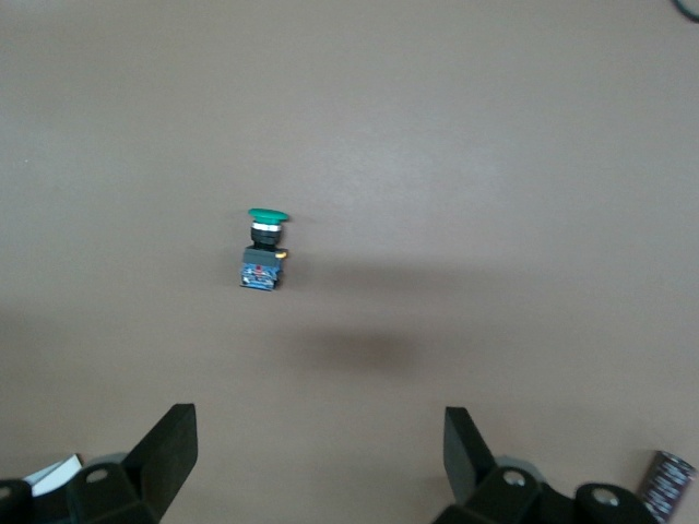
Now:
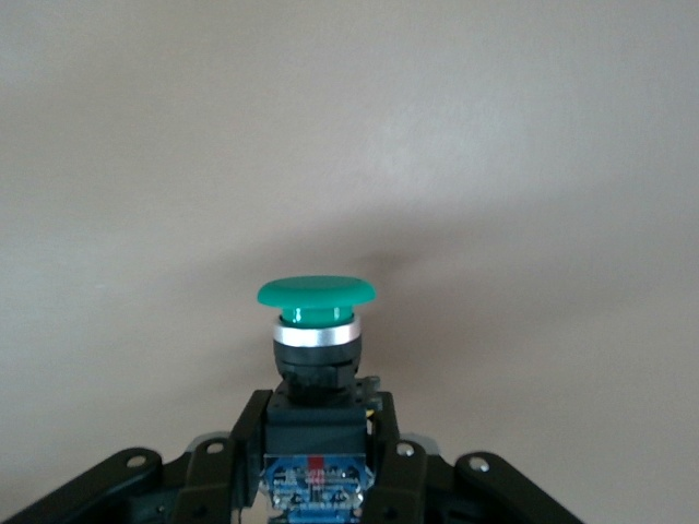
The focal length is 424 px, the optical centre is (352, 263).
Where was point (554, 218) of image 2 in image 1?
[322, 226]
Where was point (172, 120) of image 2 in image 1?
[110, 71]
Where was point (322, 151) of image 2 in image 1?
[198, 130]
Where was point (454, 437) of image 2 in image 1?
[219, 346]
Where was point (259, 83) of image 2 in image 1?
[174, 72]
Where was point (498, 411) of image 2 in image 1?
[252, 338]
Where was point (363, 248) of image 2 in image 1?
[202, 201]
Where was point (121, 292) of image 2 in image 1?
[34, 169]
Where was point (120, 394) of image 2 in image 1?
[6, 239]
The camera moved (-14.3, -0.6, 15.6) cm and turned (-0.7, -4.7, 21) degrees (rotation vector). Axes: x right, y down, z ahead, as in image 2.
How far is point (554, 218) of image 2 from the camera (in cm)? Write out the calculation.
Match in image 1: (322, 226)
Lens distortion: small
Without the rotation = (322, 226) rotated by (0.7, 4.7, -21) degrees = (344, 228)
Disparity in x = 344 - 554 = -210 px
Pixels from centre = 344 - 352 = -8 px
Depth = (focal length * move right - pixels from centre * move ahead) / disparity = (424 * (-14.3) - (-8) * 15.6) / (-210) = (-6063.2 - (-124.8)) / (-210) = -5938.4 / (-210) = 28.3 cm
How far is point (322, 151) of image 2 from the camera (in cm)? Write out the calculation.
Match in image 1: (198, 130)
Lens distortion: small
Without the rotation = (198, 130) rotated by (0.7, 4.7, -21) degrees = (198, 185)
Disparity in x = 198 - 322 = -124 px
Pixels from centre = 198 - 352 = -154 px
Depth = (focal length * move right - pixels from centre * move ahead) / disparity = (424 * (-14.3) - (-154) * 15.6) / (-124) = (-6063.2 - (-2402.4)) / (-124) = -3660.8 / (-124) = 29.5 cm
